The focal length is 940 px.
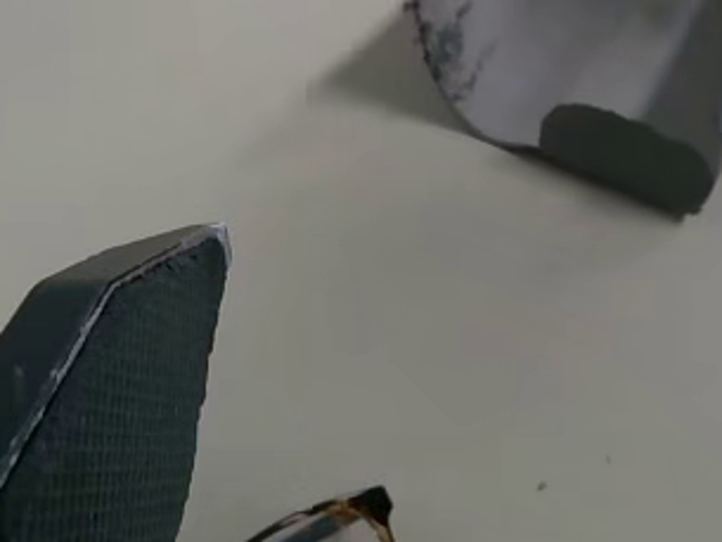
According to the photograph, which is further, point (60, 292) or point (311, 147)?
point (311, 147)

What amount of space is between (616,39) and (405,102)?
8.8 cm

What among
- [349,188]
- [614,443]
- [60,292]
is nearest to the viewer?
[60,292]

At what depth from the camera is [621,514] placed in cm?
22.1

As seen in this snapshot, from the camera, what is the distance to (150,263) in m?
0.09

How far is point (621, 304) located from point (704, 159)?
49 mm

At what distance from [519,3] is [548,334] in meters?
0.14

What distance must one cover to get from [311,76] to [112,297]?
0.25 metres

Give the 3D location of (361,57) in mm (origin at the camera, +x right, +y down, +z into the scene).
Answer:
(0, -75, 326)

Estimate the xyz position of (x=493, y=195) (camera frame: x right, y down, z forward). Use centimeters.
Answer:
(4.1, -2.4, 28.7)

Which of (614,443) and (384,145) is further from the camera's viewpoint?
(384,145)

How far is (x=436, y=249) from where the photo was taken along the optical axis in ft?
0.89

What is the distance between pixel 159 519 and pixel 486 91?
24.7 cm

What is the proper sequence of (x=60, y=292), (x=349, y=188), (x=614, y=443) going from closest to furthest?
(x=60, y=292), (x=614, y=443), (x=349, y=188)

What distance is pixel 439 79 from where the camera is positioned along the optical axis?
29.6 cm

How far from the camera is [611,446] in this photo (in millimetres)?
233

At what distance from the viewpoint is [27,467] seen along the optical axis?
2.57 inches

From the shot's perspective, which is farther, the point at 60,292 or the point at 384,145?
the point at 384,145

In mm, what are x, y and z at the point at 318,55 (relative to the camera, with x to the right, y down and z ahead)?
(-15, -76, 326)

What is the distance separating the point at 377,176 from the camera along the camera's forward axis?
290mm

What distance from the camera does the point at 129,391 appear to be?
79 mm

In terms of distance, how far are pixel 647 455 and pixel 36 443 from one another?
0.19m

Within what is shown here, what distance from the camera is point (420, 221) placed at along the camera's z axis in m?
0.28
